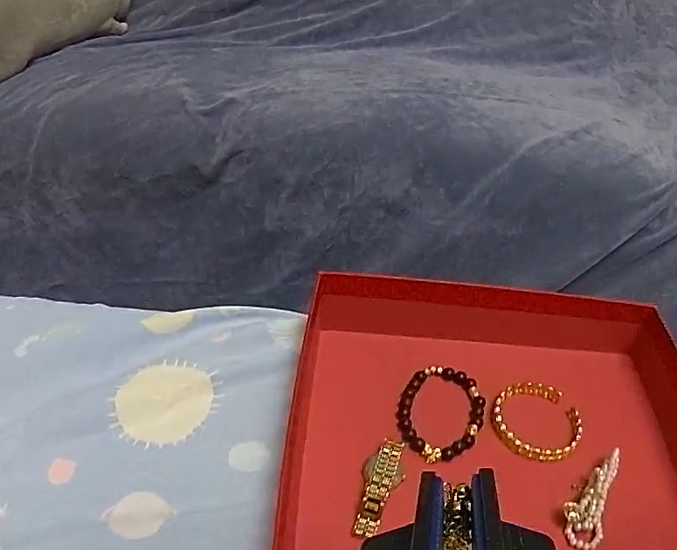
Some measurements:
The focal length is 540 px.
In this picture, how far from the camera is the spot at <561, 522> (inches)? 10.1in
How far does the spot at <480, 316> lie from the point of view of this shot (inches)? 14.1in
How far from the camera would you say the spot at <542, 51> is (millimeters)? 968mm
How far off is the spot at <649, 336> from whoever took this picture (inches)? 13.3in
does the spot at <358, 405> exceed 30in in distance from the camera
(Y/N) N
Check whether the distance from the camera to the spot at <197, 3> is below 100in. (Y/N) Y
